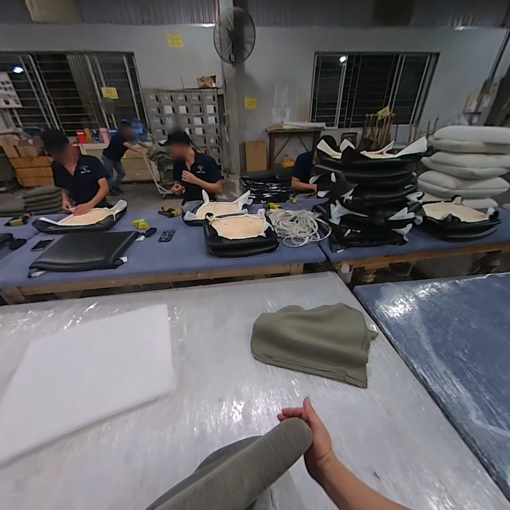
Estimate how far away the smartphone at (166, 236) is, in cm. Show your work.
Edge pixels: (158, 241), (174, 230)
Actual size parallel to the image plane ≈ 14.4 cm
Size in pixels = √((174 - 158)² + (241 - 230)²) = 19 px
Focal length ≈ 240 px
Depth = focal length · actual size / size in pixels = 240 · 14.4 / 19 = 181.9 cm
